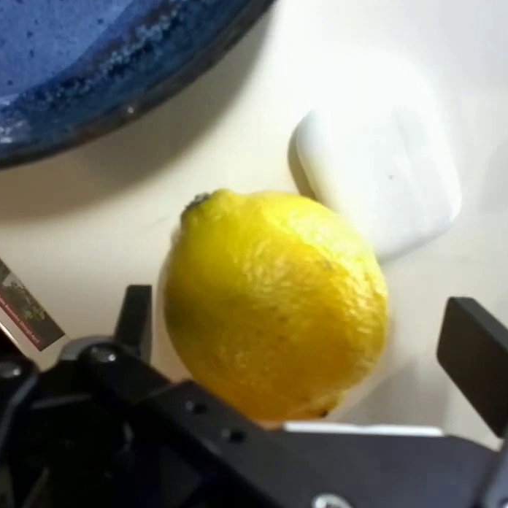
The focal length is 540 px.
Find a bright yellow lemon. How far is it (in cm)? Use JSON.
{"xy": [274, 303], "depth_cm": 14.3}
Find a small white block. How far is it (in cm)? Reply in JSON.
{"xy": [388, 184], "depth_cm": 17.6}
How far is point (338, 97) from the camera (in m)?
0.174
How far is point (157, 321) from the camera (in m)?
0.200
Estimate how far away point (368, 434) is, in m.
0.096
